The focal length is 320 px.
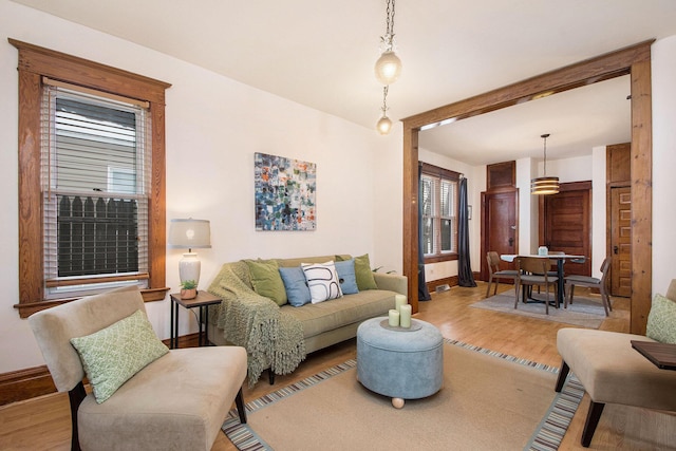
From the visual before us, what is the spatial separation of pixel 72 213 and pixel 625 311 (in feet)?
22.1

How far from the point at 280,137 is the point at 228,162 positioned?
2.43ft

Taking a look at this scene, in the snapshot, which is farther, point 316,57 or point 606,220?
point 606,220

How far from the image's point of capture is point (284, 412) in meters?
2.08

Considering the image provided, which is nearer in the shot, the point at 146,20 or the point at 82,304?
the point at 82,304

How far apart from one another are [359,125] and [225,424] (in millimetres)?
3983

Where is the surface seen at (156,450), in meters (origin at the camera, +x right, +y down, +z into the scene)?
(-0.76, 0.95, 1.33)

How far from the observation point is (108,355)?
1511 millimetres

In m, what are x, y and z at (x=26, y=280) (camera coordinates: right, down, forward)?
(-2.21, 0.39, 2.25)

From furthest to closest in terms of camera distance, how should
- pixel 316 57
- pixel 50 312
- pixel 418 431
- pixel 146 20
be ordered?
pixel 316 57 > pixel 146 20 > pixel 418 431 > pixel 50 312

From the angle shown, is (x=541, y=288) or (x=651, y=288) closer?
(x=651, y=288)

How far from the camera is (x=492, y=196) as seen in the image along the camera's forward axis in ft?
23.6

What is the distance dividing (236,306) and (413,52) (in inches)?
104

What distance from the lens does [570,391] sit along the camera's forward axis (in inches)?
92.7

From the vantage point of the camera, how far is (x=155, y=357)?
5.87 feet

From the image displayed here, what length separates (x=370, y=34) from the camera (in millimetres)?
2543

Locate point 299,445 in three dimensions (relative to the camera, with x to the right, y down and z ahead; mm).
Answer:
(-215, 1227, 1771)

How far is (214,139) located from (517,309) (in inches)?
182

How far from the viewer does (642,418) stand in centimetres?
200

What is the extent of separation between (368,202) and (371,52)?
2.34 m

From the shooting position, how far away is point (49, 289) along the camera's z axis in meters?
2.38

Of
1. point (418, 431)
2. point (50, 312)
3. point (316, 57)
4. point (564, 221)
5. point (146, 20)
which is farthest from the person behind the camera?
point (564, 221)

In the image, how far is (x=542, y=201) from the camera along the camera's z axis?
6914 mm
